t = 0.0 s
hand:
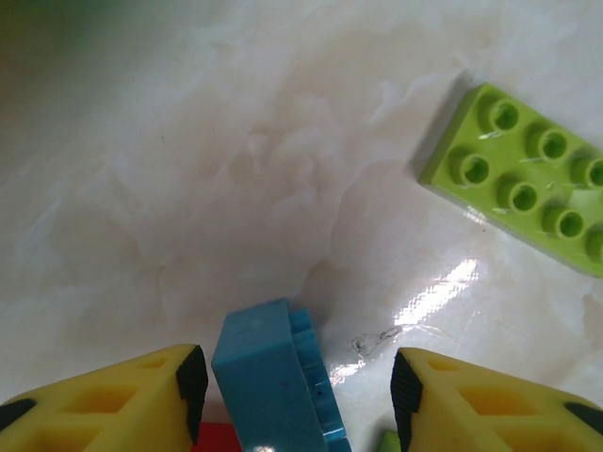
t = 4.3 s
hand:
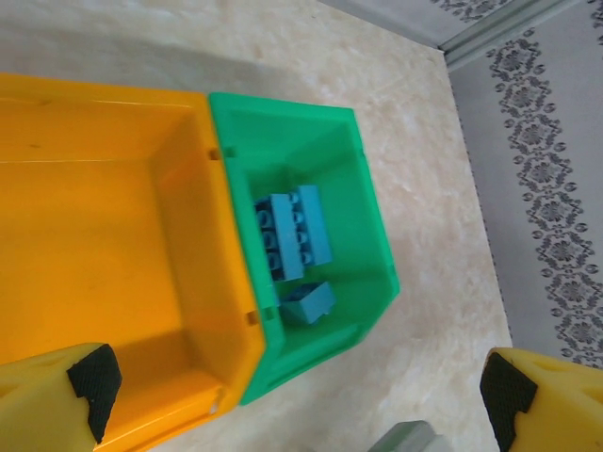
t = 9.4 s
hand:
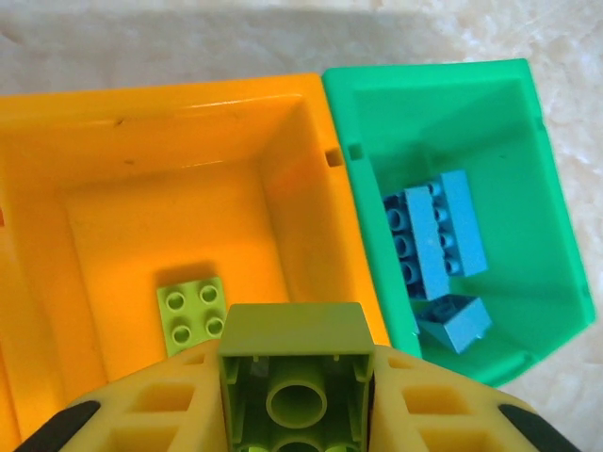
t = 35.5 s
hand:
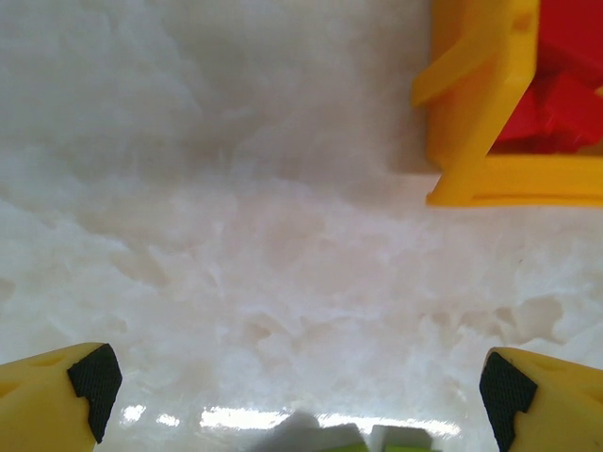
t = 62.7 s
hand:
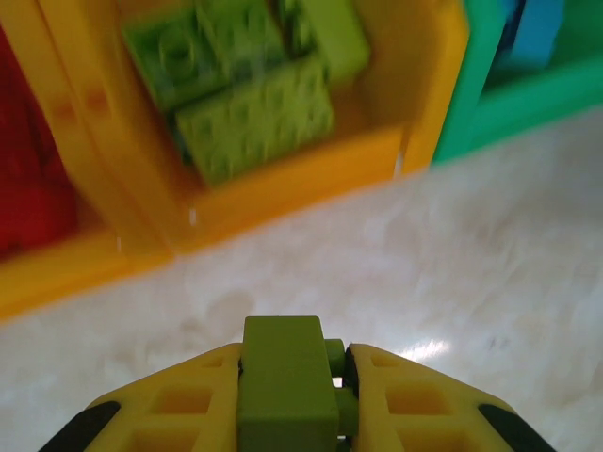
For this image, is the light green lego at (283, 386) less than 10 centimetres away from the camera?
yes
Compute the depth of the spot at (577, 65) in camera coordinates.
approximately 16.5 centimetres
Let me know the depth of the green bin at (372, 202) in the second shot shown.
approximately 26.9 centimetres
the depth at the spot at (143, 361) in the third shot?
approximately 18.0 centimetres
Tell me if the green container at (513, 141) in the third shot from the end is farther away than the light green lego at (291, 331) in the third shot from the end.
yes
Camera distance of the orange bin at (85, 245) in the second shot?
approximately 21.7 centimetres
